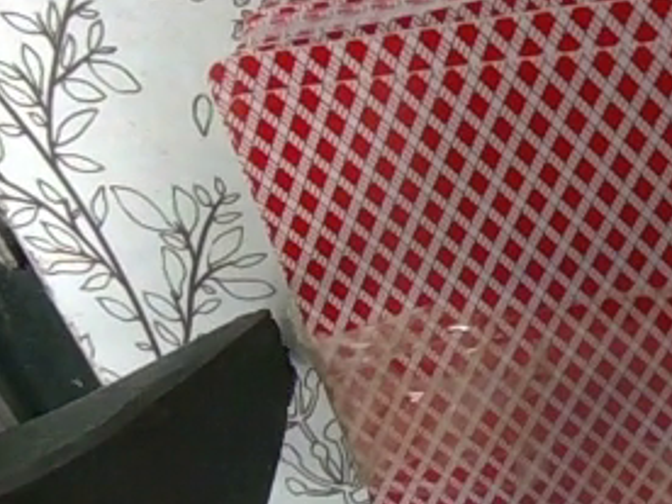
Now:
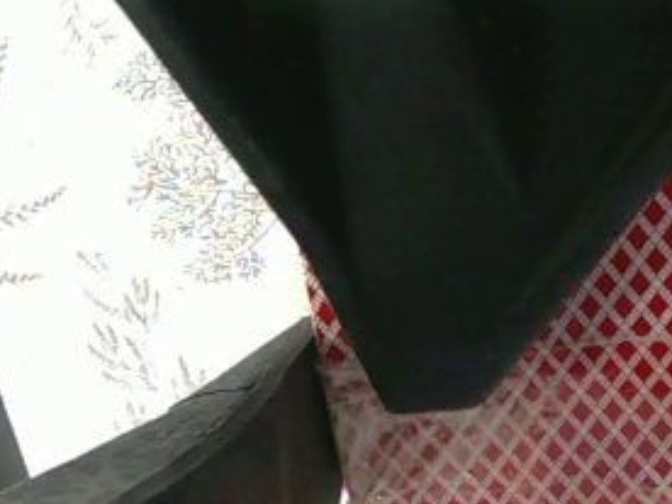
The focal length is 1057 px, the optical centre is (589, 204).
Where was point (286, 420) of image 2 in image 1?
on the gripper
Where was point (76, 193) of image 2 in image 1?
out of view
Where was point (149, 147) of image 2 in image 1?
out of view
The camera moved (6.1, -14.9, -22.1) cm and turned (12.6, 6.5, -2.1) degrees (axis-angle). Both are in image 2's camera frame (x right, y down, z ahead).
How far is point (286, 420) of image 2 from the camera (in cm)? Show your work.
Same point in image 1: it moves with the camera, so can't triangulate
Depth: about 11.2 cm
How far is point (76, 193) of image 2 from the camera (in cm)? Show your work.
Same point in image 1: out of view, so can't triangulate
Depth: about 29.5 cm
